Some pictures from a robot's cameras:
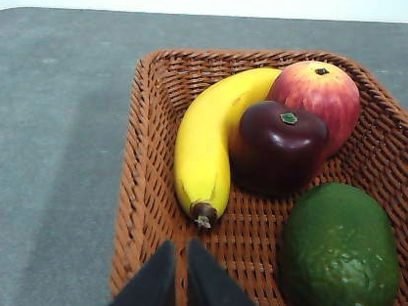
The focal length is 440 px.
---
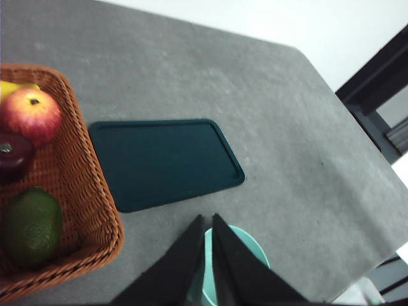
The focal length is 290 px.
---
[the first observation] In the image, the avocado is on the right.
